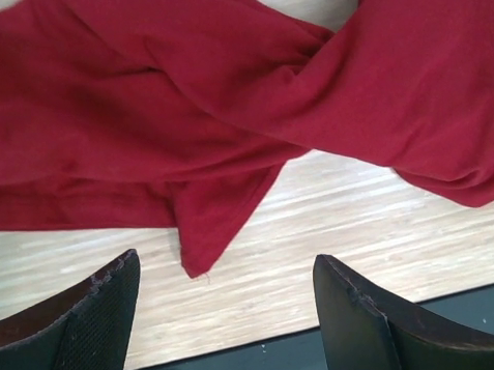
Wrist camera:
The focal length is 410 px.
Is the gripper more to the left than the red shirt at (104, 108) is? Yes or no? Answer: No
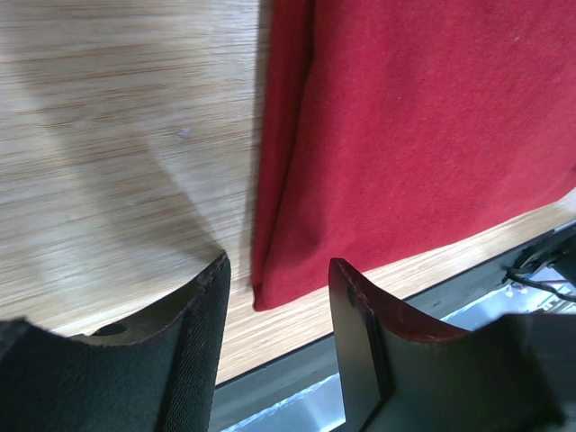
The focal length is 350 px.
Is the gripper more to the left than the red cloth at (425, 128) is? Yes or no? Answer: Yes
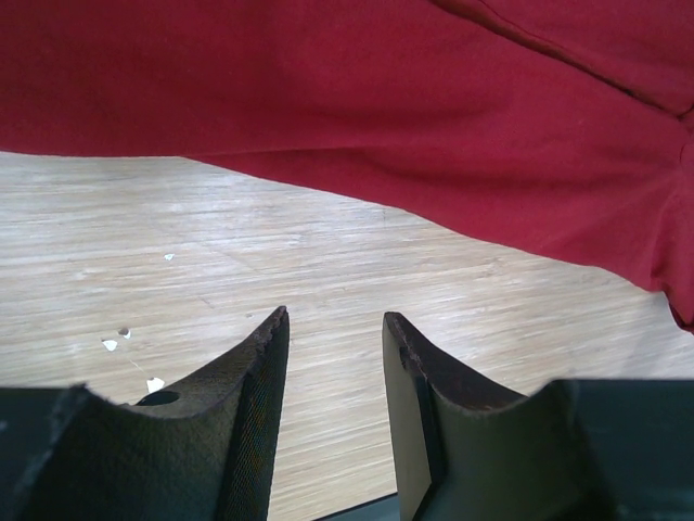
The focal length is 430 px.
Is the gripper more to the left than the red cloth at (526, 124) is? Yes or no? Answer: Yes
